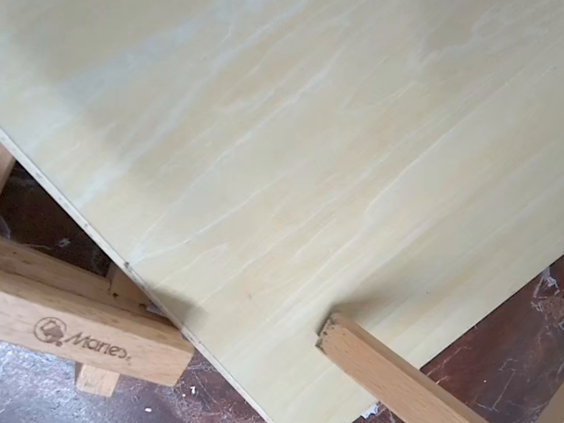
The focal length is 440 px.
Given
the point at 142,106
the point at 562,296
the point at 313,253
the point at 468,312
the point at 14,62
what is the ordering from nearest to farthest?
1. the point at 14,62
2. the point at 142,106
3. the point at 313,253
4. the point at 468,312
5. the point at 562,296

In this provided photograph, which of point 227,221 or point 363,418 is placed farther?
point 363,418

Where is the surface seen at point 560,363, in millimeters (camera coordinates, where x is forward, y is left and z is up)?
(350, -216, -113)

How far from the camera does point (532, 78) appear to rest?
0.22 m

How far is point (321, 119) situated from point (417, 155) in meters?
0.06

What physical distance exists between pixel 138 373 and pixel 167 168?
0.08 meters

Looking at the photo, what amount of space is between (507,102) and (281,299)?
0.451 ft

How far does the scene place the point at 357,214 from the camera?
0.21m

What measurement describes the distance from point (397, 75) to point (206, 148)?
0.08 meters

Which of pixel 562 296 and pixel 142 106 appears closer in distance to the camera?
pixel 142 106

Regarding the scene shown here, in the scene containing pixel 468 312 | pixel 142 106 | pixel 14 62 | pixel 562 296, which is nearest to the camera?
pixel 14 62

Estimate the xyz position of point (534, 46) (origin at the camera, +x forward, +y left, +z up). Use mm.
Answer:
(217, -112, 68)

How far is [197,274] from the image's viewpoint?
0.603 ft

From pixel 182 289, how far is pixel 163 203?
0.126ft

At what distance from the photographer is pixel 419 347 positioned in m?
0.27

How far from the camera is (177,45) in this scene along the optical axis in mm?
149

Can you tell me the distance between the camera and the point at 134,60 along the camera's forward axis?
14.5cm

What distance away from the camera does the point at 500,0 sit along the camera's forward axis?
7.83 inches

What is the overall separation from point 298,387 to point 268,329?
0.160 feet

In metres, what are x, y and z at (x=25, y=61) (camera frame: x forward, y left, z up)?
(0.132, 0.077, 0.041)

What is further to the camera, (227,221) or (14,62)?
(227,221)

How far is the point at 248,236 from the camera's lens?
18.7cm

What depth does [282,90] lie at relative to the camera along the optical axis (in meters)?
0.17
